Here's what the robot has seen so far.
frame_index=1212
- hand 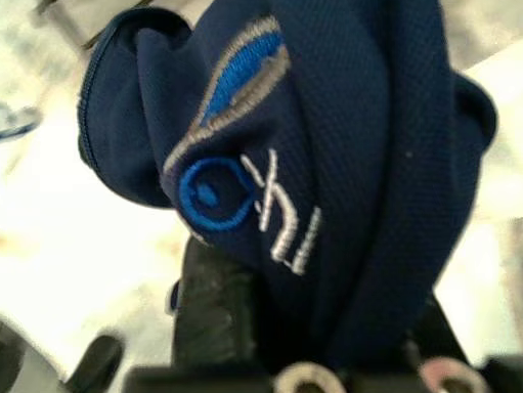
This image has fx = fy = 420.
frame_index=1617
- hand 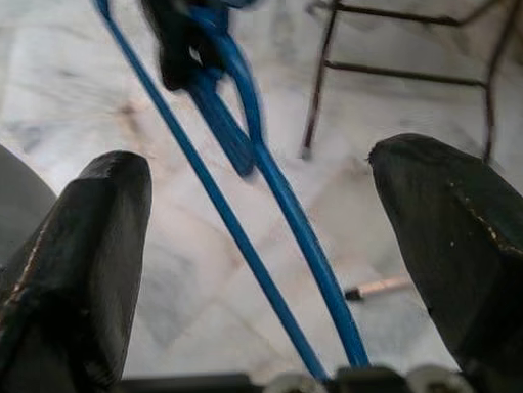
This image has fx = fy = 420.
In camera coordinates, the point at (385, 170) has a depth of 10 cm.
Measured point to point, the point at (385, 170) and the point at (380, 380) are 5 cm apart.
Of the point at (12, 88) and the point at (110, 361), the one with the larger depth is the point at (12, 88).
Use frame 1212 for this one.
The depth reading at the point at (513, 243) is 77 cm.
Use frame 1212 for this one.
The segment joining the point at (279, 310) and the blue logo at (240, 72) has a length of 4 cm.
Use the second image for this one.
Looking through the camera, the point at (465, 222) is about 7 cm away.
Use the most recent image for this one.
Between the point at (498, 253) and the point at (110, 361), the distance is 6 cm.
